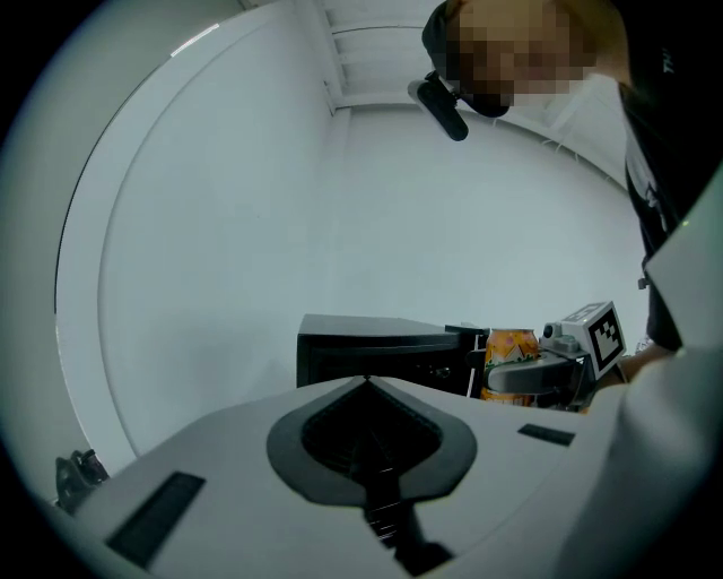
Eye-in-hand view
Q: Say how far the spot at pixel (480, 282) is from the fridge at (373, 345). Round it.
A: 38 in
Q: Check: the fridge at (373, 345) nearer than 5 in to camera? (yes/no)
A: No
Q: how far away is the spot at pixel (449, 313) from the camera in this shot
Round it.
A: 38 in
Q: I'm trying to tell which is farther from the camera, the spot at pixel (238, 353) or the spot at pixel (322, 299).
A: The spot at pixel (322, 299)
